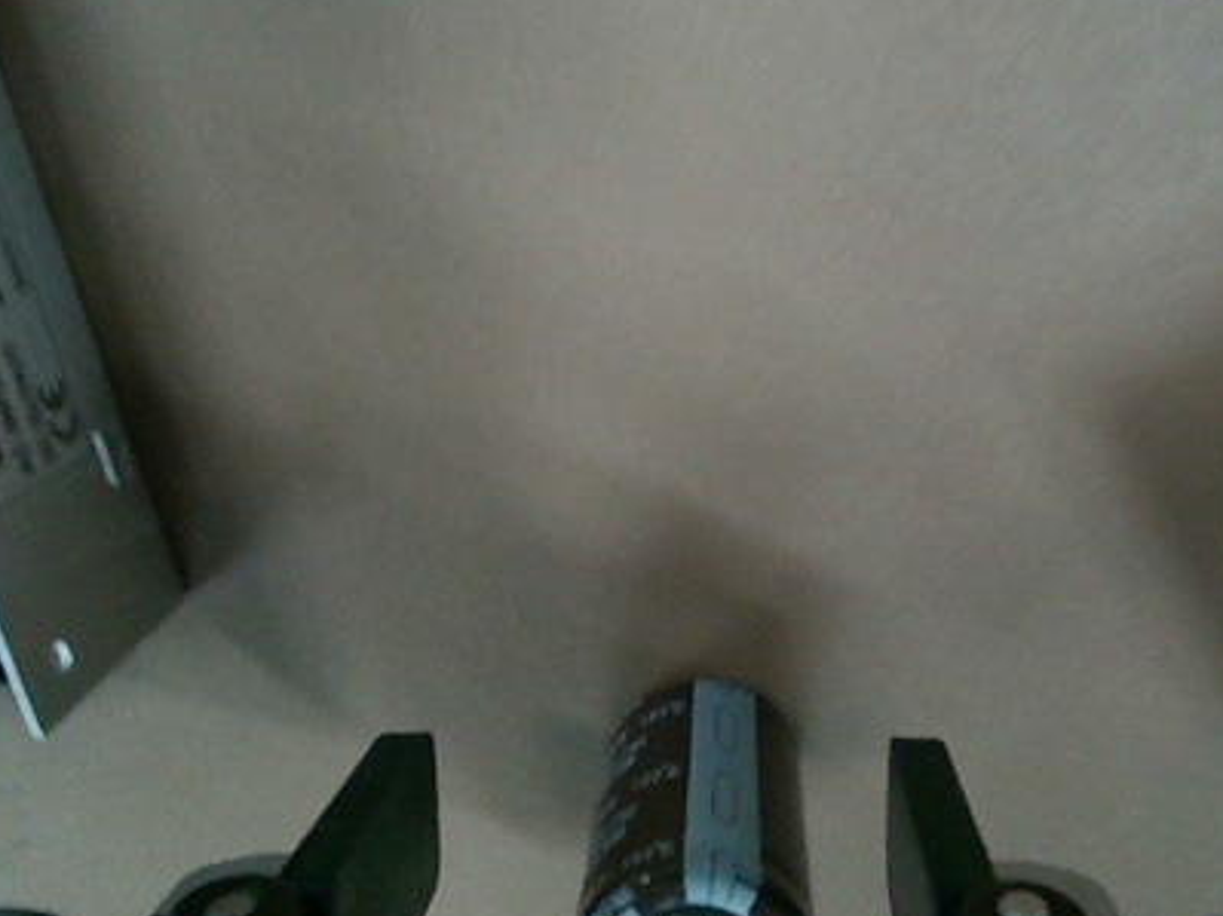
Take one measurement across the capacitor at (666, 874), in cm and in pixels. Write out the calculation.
Actual span ≈ 2.5 cm
Opposite edges: (586, 874), (795, 874)
Apparent span = 795 − 586 = 209 px
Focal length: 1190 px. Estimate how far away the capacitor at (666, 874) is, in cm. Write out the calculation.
Distance from the camera = focal length × actual span / apparent span = 1190 × 2.5 / 209 = 14.2 cm
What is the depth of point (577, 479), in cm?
16.7
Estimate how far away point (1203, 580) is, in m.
0.172
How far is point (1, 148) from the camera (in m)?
0.149
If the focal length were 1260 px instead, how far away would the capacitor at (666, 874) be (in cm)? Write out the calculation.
Distance from the camera = focal length × actual span / apparent span = 1260 × 2.5 / 209 = 15.1 cm
